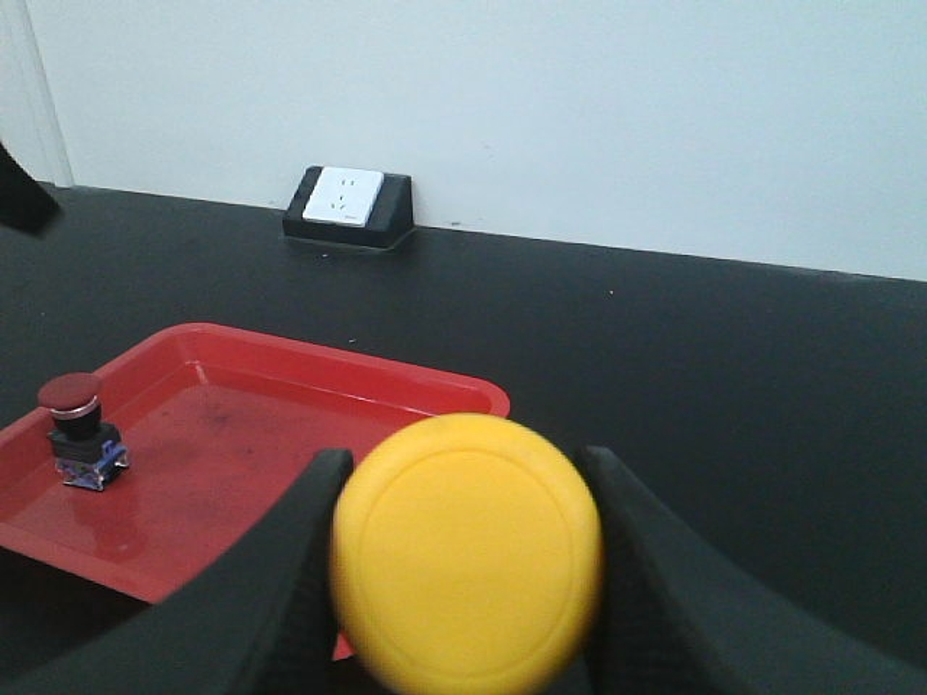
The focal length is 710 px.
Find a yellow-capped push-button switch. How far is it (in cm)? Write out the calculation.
Position in the image: (468, 539)
Edges: (332, 554), (600, 554)
Size in the image = 600 - 332 = 268 px
Actual size ≈ 3.7 cm
Depth = focal length × actual size / size in the image = 710 × 3.7 / 268 = 9.8 cm
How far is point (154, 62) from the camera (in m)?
0.978
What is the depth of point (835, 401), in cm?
59.8
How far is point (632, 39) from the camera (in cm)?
77.4
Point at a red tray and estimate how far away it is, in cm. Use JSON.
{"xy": [223, 411], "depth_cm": 58.7}
